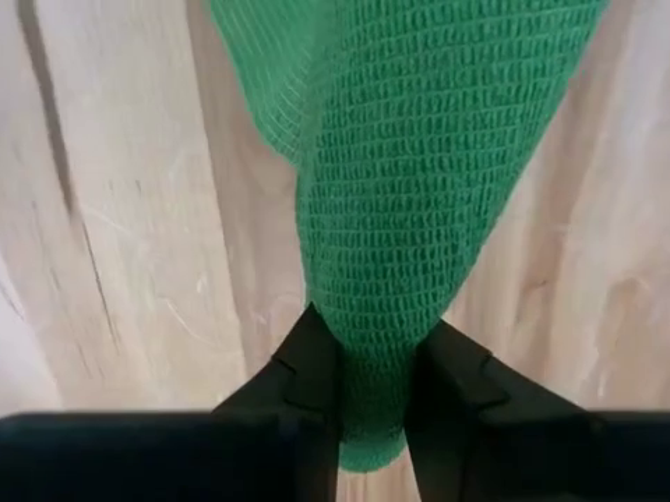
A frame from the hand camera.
Between point (450,382) and point (665,320), the one closer to the camera is point (450,382).
Between point (598,257) and the long green fabric bandage at (412,181), the one closer to the camera is the long green fabric bandage at (412,181).
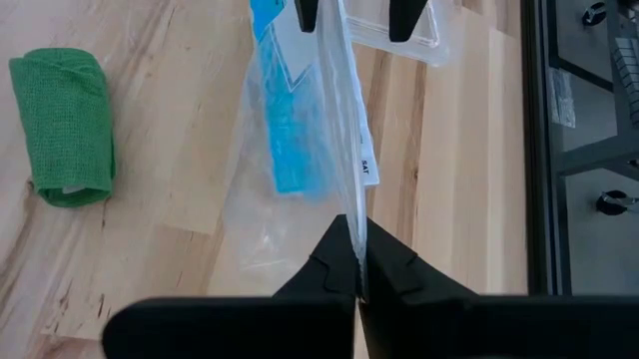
Between point (620,33) and point (583,274), the one closer to the camera is point (620,33).
Between point (486,95) and point (170,279), the one closer to the camera is point (170,279).
